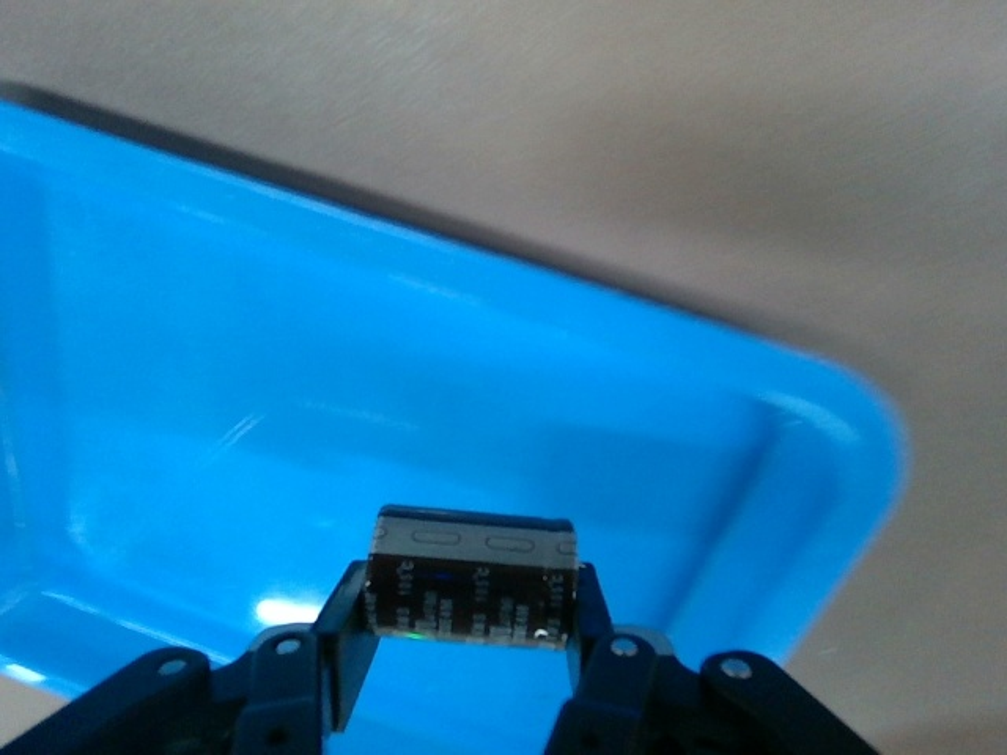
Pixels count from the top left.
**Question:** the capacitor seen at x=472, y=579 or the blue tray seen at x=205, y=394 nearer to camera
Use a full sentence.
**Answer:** Looking at the capacitor seen at x=472, y=579 and the blue tray seen at x=205, y=394, what sits nearer the lens is the capacitor.

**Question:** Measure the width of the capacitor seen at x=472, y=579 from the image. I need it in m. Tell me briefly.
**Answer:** Edge to edge, the capacitor seen at x=472, y=579 spans 0.028 m.

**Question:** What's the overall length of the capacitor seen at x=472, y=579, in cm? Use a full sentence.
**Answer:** At its longest, the capacitor seen at x=472, y=579 measures roughly 4.5 cm.

